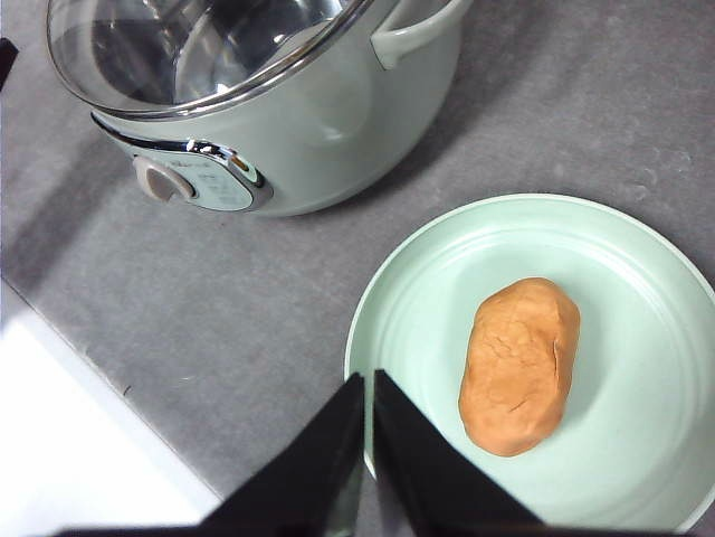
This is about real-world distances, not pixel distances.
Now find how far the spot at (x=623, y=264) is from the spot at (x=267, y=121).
211 mm
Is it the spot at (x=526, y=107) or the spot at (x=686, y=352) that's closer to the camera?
the spot at (x=686, y=352)
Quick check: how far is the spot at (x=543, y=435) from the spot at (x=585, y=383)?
55 mm
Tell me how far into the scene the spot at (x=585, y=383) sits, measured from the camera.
277 mm
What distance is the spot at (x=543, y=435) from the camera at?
240 mm
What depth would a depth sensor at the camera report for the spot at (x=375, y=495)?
297 mm
